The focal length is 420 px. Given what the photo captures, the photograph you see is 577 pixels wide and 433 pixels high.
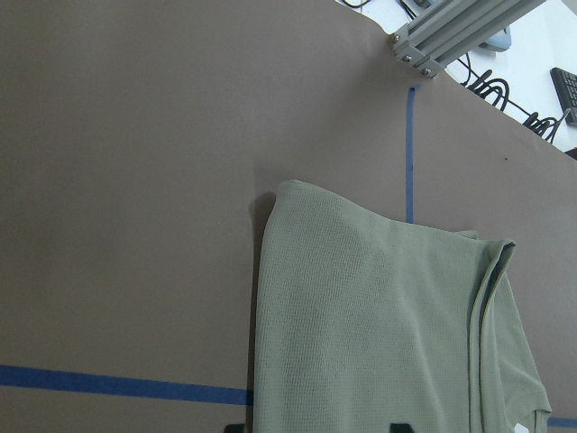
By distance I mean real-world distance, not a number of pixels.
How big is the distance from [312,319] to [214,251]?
0.315 ft

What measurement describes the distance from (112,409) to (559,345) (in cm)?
52.2

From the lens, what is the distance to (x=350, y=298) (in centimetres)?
35.8

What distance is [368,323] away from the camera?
36.0cm

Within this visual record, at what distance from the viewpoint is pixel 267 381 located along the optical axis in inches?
11.43

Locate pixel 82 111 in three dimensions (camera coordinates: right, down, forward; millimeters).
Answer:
(-137, -71, 278)

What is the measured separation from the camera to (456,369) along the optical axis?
40.4 cm

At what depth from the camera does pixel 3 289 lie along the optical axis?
229mm

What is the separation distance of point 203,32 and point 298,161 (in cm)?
13.4

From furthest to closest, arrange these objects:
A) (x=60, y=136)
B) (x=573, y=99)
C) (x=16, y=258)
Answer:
(x=573, y=99) > (x=60, y=136) > (x=16, y=258)

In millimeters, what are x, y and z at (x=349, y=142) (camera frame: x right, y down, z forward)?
(59, -75, 410)

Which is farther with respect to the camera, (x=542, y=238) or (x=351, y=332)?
(x=542, y=238)

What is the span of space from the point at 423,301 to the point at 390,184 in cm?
12.0

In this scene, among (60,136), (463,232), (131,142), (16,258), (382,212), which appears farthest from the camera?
(463,232)

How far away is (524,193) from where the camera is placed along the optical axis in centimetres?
57.0

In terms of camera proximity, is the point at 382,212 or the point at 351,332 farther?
the point at 382,212

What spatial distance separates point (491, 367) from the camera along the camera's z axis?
0.425 m

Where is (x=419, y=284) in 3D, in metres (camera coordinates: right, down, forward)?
(0.127, 0.064, 0.409)

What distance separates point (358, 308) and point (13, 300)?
0.249 metres

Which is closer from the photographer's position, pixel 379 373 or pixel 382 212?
pixel 379 373

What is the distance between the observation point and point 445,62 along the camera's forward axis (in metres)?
0.482

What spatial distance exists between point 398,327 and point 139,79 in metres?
0.297

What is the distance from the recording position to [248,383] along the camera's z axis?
291 millimetres
